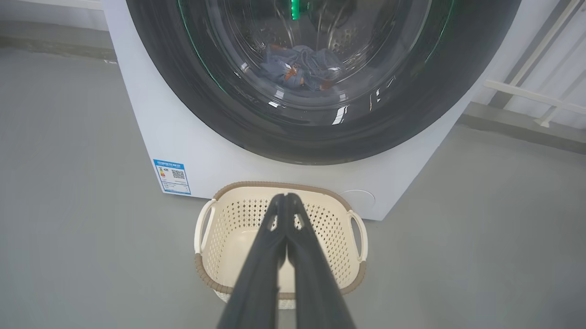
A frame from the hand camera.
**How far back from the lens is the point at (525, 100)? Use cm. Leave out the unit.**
109.4

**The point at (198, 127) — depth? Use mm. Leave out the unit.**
391

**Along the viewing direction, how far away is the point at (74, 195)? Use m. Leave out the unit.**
0.487

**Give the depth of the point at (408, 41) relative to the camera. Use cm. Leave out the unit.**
29.3

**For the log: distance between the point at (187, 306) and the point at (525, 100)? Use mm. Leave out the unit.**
1644

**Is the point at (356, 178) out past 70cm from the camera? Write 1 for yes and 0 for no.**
0

